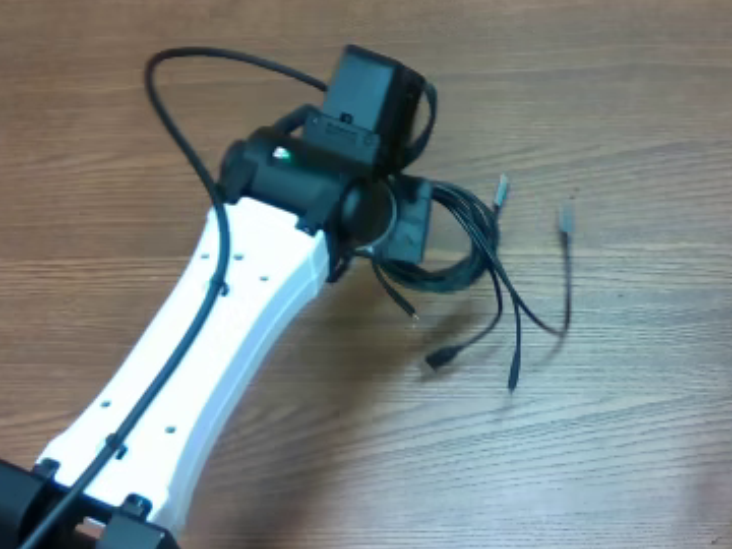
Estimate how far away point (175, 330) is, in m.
0.46
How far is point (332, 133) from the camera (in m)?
0.58
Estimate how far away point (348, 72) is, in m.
0.58
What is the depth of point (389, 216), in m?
0.66
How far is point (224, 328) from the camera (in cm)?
46.5
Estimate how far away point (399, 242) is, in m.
0.70
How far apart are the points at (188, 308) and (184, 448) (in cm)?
7.3
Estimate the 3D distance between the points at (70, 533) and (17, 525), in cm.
7.4
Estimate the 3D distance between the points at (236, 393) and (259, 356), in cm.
2.4
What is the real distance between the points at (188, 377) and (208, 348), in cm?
1.8
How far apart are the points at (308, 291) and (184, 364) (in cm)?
9.2
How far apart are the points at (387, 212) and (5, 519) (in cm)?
32.0
